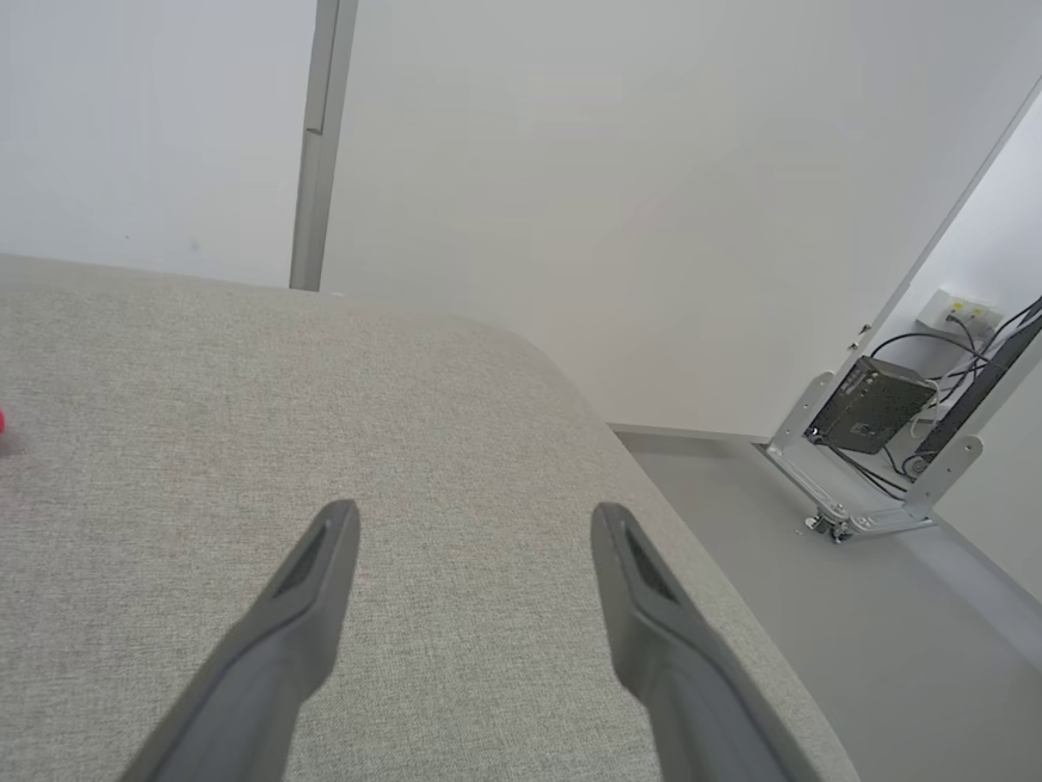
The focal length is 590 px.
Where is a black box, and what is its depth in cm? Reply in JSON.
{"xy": [885, 392], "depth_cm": 120.0}
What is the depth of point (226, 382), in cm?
32.6
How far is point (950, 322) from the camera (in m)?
1.217
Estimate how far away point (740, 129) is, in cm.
69.7
